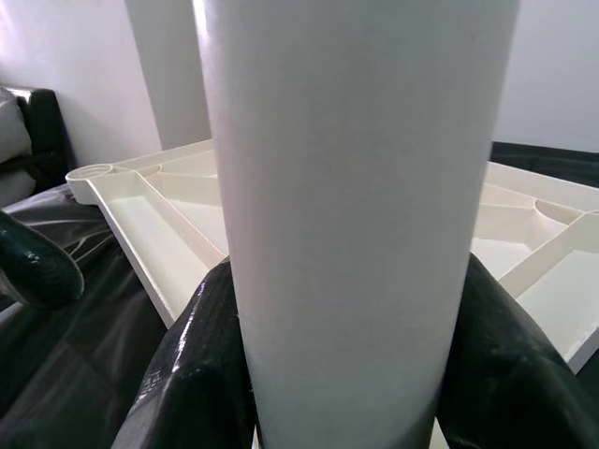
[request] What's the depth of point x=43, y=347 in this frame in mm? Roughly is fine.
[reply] 258
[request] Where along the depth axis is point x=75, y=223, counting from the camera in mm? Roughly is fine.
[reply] 390
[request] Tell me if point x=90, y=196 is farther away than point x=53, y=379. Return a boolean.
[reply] true
